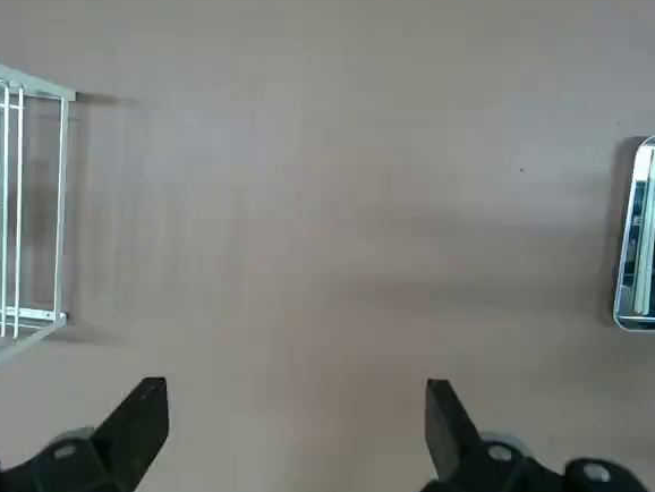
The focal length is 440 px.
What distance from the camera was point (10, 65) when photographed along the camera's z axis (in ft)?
1.829

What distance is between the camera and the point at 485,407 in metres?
0.634

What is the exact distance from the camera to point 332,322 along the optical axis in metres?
0.613

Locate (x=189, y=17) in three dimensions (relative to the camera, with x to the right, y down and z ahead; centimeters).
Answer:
(-17.6, -29.2, 55.4)

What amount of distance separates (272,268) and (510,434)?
422mm

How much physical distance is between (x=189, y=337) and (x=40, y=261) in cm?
22.8

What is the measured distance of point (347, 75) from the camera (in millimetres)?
568

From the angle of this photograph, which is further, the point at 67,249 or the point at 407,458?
the point at 407,458

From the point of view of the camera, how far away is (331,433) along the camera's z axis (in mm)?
636

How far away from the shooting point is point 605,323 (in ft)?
2.033

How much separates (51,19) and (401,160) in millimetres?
485

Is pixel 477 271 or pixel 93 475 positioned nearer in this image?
pixel 93 475

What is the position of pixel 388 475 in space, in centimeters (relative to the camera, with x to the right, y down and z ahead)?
(8.9, 33.8, 64.6)

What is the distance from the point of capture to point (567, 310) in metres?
0.616

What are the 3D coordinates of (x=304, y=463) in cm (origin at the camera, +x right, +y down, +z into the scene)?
(-3.4, 31.8, 64.2)

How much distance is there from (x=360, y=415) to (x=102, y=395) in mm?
372

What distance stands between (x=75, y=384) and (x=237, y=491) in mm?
282

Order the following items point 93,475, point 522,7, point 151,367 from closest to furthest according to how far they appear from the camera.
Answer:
1. point 93,475
2. point 522,7
3. point 151,367

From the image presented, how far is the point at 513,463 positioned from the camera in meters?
0.093

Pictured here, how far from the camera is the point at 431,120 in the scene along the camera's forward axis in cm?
57.8

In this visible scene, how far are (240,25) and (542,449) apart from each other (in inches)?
28.56

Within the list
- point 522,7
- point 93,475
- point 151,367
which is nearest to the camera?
point 93,475

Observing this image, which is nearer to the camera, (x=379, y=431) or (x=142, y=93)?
(x=142, y=93)
